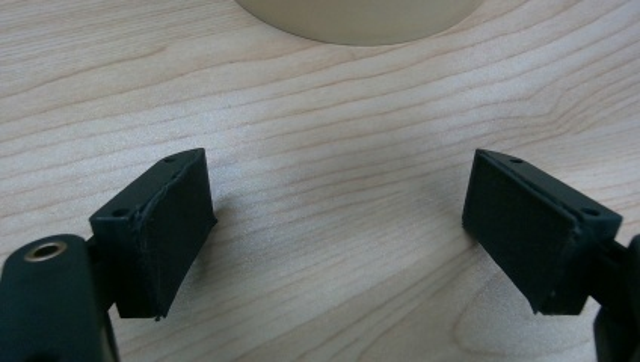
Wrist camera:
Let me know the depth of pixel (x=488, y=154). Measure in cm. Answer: Estimated at 8 cm.
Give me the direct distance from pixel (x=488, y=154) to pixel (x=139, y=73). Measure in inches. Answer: 5 in or so.
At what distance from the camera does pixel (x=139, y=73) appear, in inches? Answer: 5 in from the camera.
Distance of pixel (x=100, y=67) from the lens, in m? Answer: It's 0.12 m away.
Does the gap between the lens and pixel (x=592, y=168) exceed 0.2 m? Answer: no
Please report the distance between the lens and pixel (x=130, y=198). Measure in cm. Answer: 6 cm or so.
